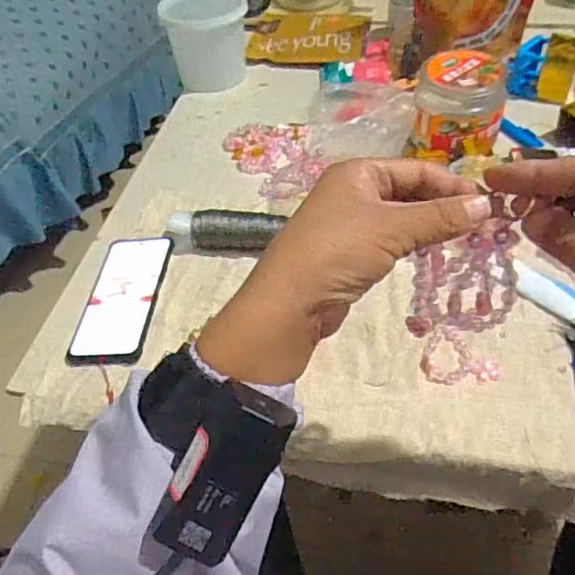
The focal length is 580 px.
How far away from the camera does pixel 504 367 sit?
0.523 meters

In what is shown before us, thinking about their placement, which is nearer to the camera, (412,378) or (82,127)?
(412,378)

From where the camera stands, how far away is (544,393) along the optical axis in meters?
0.504

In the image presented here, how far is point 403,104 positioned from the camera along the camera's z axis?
0.605 meters

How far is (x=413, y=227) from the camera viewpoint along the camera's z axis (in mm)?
279

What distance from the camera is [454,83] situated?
678 mm

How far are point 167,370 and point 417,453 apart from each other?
287mm

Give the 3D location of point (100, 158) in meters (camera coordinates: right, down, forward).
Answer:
(-0.449, -0.308, 1.397)

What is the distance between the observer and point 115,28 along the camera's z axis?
1.410 metres

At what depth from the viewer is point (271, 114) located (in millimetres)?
842

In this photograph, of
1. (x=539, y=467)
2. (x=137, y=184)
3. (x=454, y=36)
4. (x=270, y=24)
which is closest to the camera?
(x=539, y=467)

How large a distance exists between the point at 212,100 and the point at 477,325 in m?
0.637

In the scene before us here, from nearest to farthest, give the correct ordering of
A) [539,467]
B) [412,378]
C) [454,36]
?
1. [539,467]
2. [412,378]
3. [454,36]

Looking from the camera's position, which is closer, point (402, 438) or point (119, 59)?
point (402, 438)

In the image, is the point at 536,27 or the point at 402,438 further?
the point at 536,27

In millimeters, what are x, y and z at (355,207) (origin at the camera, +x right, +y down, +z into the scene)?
(32, -38, 277)

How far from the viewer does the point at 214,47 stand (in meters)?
0.862

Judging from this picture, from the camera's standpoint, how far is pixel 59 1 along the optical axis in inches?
52.31

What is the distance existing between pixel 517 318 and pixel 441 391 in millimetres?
113

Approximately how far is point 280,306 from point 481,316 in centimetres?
15.9

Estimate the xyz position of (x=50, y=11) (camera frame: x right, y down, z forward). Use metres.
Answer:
(-0.530, -0.617, 1.306)

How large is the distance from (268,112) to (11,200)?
2.005 ft

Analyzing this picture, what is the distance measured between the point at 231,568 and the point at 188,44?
768mm
